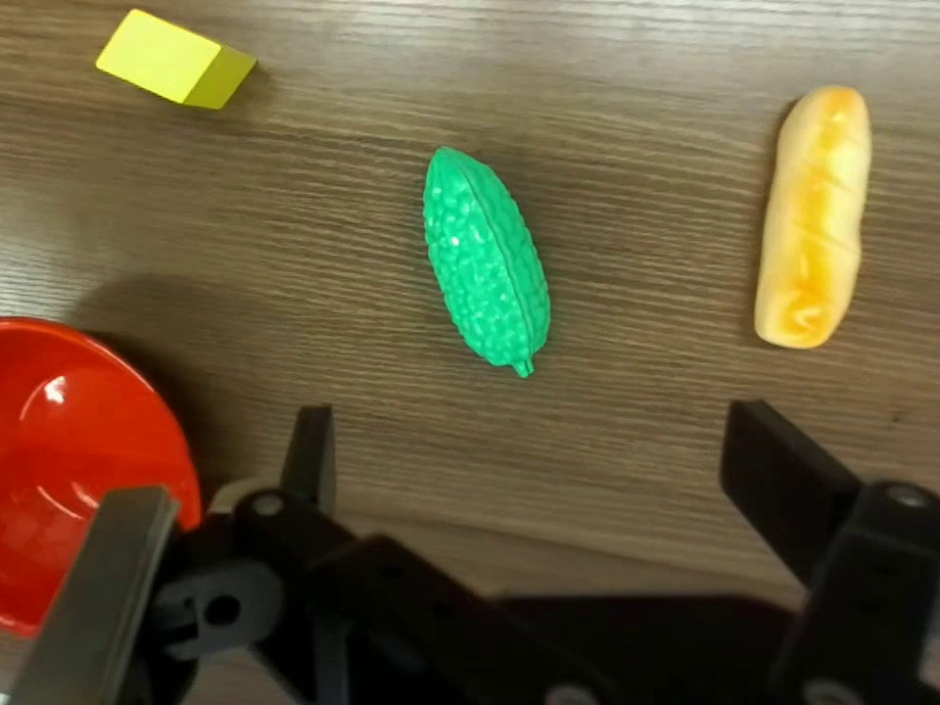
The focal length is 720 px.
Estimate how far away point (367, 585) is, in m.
0.088
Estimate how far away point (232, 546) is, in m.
0.111
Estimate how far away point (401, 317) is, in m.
0.332
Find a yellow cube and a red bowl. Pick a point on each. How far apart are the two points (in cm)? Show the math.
Yellow cube: at (174, 60), depth ≈ 29.9 cm
Red bowl: at (36, 471), depth ≈ 37.4 cm
Difference in the image plane ≈ 20.7 cm
Depth difference = 37.4 - 29.9 = 7.5 cm
Straight-line distance = sqrt(difference in the image plane^2 + depth difference^2) = sqrt(20.7^2 + 7.5^2) = 22.0 cm
